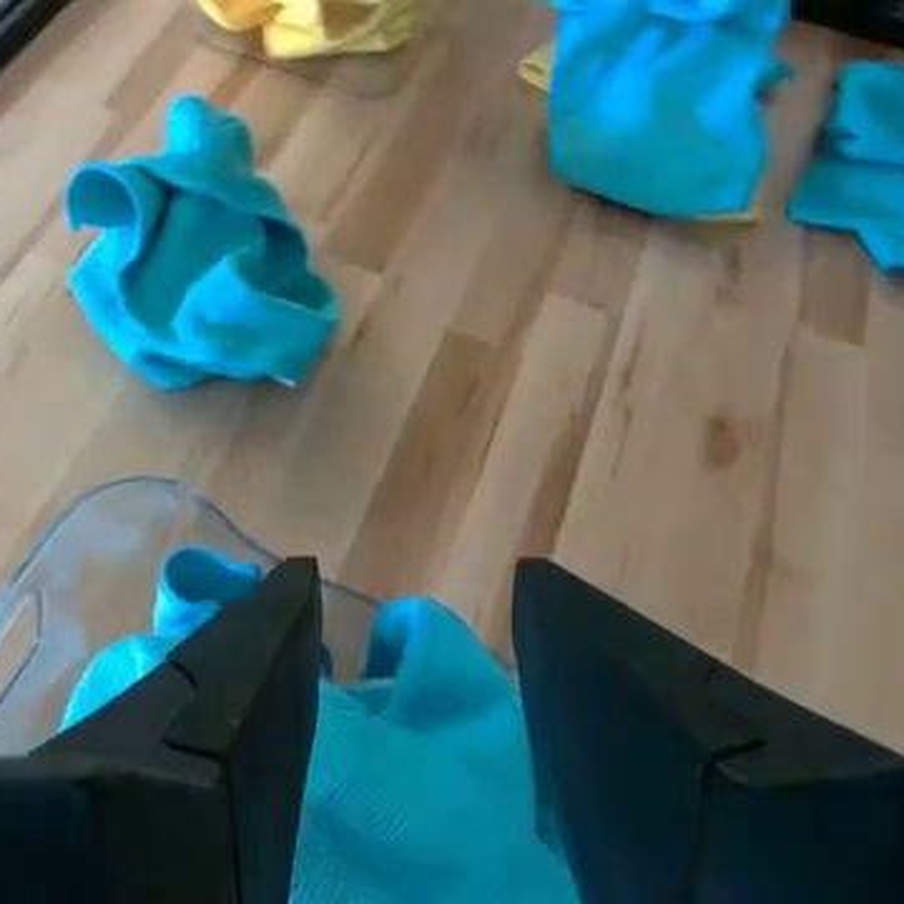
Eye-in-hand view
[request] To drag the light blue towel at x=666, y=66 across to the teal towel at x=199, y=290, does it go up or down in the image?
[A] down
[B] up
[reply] [A]
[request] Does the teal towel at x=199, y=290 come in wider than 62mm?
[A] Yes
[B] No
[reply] [A]
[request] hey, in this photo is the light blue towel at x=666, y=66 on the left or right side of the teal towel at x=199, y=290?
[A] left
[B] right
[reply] [B]
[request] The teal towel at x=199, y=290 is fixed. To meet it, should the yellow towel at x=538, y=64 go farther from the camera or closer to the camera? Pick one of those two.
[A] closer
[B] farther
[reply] [A]
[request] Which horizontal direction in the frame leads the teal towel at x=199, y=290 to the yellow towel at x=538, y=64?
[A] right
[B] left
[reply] [A]
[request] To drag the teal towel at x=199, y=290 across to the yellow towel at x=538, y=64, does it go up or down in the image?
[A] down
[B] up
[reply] [B]
